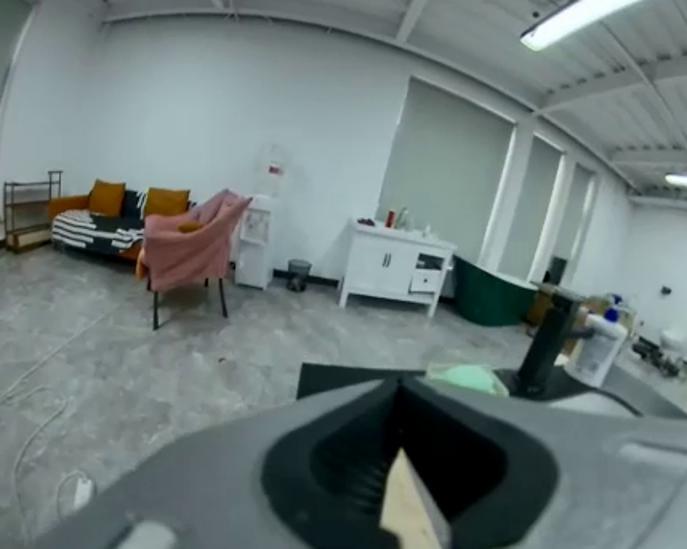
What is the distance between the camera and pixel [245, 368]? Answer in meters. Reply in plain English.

Pixel [245, 368] sits about 1.23 m away.

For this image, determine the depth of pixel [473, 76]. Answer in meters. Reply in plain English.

About 1.85 m.

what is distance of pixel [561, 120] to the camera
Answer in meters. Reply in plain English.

1.92 m.

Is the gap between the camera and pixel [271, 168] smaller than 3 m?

Yes.

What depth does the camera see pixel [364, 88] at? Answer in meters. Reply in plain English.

It's 2.01 m away.

